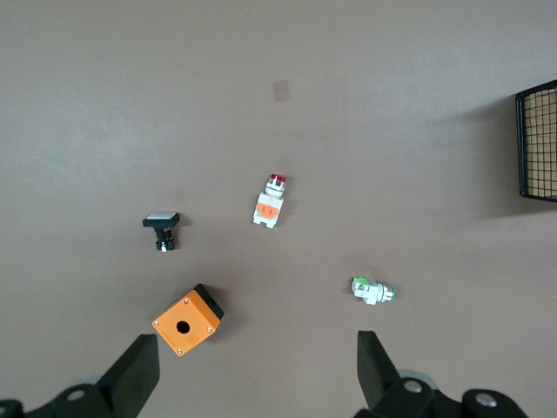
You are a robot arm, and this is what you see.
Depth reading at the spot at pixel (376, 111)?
0.511 metres
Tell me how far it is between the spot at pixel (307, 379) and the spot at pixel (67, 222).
0.498 metres
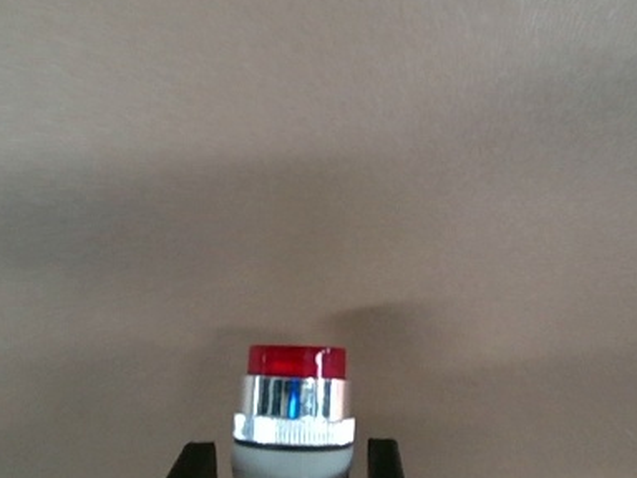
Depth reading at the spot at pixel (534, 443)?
0.180 metres
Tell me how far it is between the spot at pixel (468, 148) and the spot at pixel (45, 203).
0.113 metres
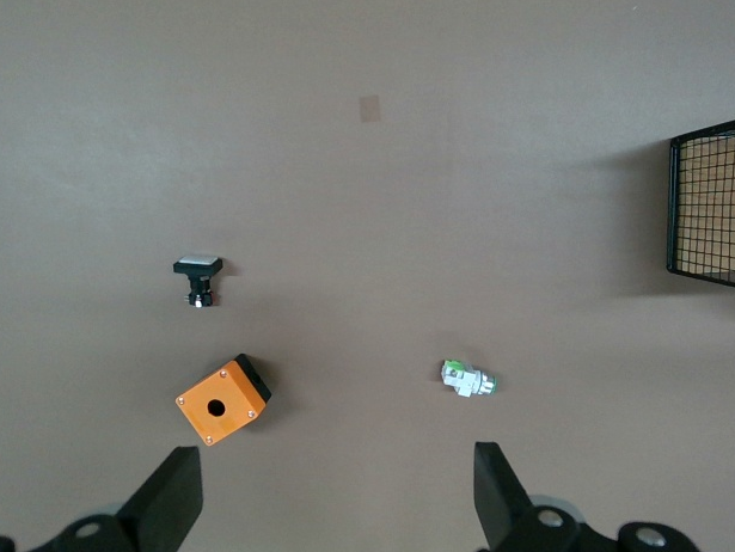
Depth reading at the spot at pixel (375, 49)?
0.532 metres
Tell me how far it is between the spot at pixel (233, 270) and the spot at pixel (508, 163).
0.358 metres
